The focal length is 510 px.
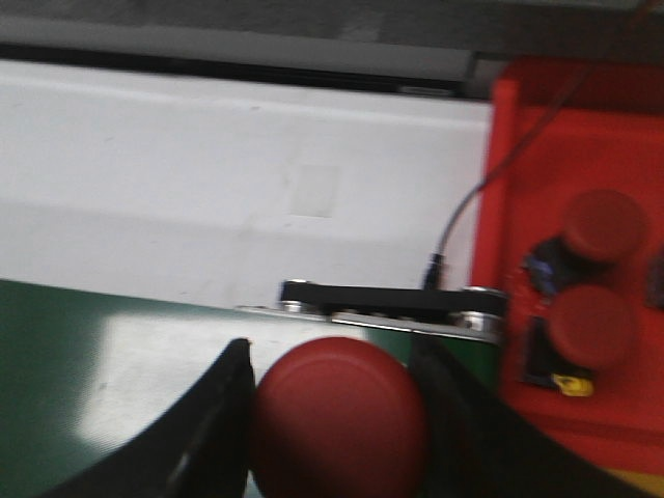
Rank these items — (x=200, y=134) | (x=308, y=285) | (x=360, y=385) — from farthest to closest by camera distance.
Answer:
(x=200, y=134) → (x=308, y=285) → (x=360, y=385)

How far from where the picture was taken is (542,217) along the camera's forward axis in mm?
329

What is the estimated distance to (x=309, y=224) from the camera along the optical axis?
345 mm

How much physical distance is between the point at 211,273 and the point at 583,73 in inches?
10.76

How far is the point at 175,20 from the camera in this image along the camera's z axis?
34.9 centimetres

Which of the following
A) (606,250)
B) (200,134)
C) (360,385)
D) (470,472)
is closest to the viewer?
(470,472)

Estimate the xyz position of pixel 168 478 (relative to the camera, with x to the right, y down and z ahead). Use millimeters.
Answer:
(-20, 30, 64)

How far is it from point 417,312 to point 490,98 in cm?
20.2

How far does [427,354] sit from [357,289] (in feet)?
0.53

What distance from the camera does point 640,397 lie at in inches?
10.86

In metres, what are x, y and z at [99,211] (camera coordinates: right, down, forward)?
(-0.163, -0.018, 0.365)

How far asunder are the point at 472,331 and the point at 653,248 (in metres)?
0.16

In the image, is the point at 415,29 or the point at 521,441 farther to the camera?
the point at 415,29

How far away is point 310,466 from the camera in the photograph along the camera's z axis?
9.1cm

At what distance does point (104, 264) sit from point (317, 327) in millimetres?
183

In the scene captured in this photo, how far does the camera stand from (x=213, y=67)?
0.41 metres

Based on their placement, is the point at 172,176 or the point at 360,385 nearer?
the point at 360,385

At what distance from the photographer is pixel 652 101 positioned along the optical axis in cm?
34.2

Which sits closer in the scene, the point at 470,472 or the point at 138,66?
the point at 470,472

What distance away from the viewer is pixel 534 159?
0.35 m

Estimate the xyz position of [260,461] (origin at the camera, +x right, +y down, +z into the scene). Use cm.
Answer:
(-1.2, 4.0, 9.3)

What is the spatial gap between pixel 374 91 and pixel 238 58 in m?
0.11

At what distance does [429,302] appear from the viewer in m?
0.24
